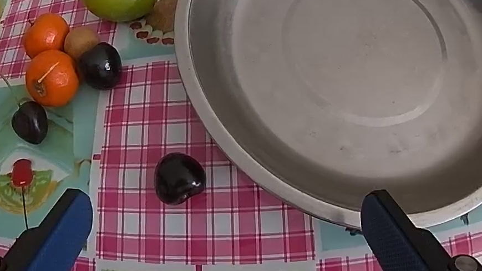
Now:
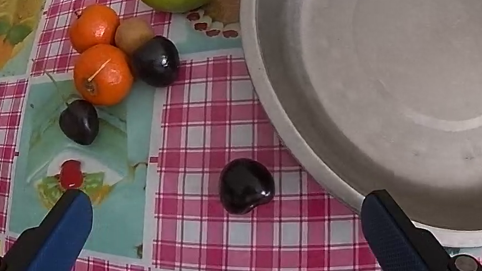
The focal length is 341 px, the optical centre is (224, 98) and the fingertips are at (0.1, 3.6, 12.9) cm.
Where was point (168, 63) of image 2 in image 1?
[111, 67]
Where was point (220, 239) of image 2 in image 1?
[158, 230]
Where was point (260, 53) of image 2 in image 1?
[191, 57]
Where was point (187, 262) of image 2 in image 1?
[128, 252]
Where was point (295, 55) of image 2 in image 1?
[226, 60]
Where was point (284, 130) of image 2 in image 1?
[210, 124]
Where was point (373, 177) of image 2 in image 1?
[300, 170]
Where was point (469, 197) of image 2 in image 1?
[395, 186]
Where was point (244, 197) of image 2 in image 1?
[176, 188]
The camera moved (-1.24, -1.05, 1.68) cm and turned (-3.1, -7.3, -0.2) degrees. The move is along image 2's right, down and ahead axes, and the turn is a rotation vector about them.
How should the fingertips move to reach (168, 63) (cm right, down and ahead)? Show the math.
Match in image 1: (111, 67)
Lens distortion: small
Without the rotation = (111, 67) rotated by (3.1, 7.3, 0.2) degrees = (157, 49)
Parallax in y = 49 − 63 = -14 px
Pixels from centre = 49 − 98 = -49 px
Depth = (focal length × move down − pixels from centre × move ahead) ÷ parallax = (341 × (-1.05) − (-49) × 1.68) ÷ (-14) = (-358.05 − (-82.32)) ÷ (-14) = -275.73 ÷ (-14) = 19.7 cm
Right of the camera = (x − centre x) × depth ÷ focal length = (168 − 224) × 19.7 ÷ 341 = -3.2 cm
Down from the camera = (y − centre y) × depth ÷ focal length = (63 − 98) × 19.7 ÷ 341 = -2.0 cm
From the fingertips = (right, down, depth) − fingertips = (-3.2, -2.0, 19.7) − (0.1, 3.6, 12.9) = (-3.3, -5.6, 6.8) cm
If I closed now, would that point be between the fingertips? no
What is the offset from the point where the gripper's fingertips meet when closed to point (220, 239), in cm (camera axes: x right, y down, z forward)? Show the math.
Match in image 1: (158, 230)
Lens distortion: significant, but it mostly cancels in the depth
Without the rotation = (158, 230) rotated by (3.1, 7.3, 0.2) degrees = (203, 207)
Parallax in y = 207 − 239 = -32 px
Pixels from centre = 207 − 98 = 109 px
Depth = (focal length × move down − pixels from centre × move ahead) ÷ parallax = (341 × (-1.05) − 109 × 1.68) ÷ (-32) = (-358.05 − 183.12) ÷ (-32) = -541.17 ÷ (-32) = 16.9 cm
Right of the camera ≈ -0.2 cm
Down from the camera ≈ 7.5 cm
From the fingertips = (right, down, depth) − fingertips = (-0.2, 7.5, 16.9) − (0.1, 3.6, 12.9) = (-0.3, 3.9, 4.0) cm
If I closed now, would that point be between the fingertips? no
